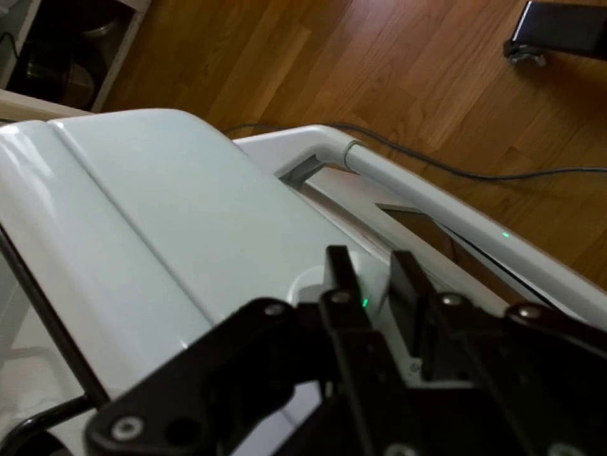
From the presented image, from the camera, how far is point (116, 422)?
0.082 m

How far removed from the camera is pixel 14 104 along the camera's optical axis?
967 millimetres

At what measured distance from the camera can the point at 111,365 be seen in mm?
162

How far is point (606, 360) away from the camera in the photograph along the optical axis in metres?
0.104

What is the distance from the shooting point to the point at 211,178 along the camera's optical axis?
0.236 m

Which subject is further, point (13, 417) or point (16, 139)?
point (13, 417)

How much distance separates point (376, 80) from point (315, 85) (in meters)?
0.171

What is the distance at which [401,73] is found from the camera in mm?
1092

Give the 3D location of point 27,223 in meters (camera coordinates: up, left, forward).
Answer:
(0.002, 0.116, 0.190)

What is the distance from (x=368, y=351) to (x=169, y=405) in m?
0.041

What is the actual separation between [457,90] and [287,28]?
20.10 inches

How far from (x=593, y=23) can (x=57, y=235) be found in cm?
90.8

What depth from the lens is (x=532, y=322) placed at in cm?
11.8

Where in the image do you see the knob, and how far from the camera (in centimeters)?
[305, 282], 18.4 centimeters

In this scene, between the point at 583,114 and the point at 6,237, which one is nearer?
the point at 6,237

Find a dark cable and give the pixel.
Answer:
[463,173]

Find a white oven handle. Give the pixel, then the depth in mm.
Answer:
[444,209], 256 mm

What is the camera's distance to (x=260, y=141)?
0.313 m

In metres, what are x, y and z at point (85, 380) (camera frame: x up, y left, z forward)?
(-0.056, 0.080, 0.166)

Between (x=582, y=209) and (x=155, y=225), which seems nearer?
(x=155, y=225)
